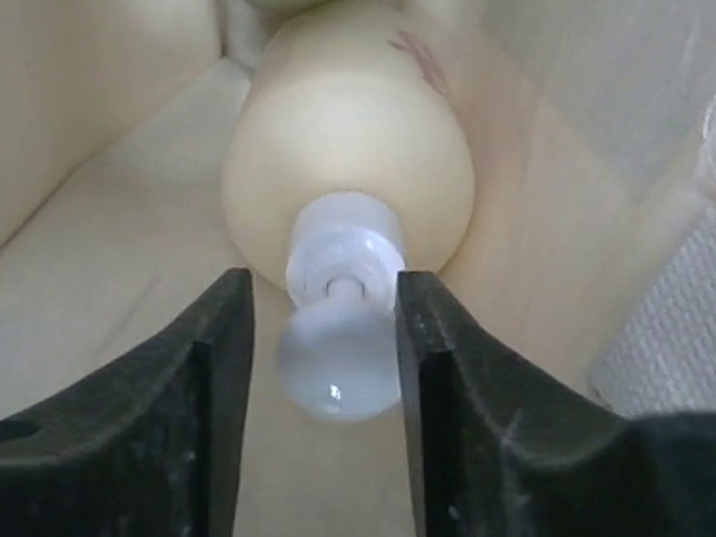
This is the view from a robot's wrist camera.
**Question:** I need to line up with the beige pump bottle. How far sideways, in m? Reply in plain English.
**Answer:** Maybe 0.004 m to the right.

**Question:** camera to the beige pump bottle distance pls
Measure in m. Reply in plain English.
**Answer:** 0.208 m, roughly.

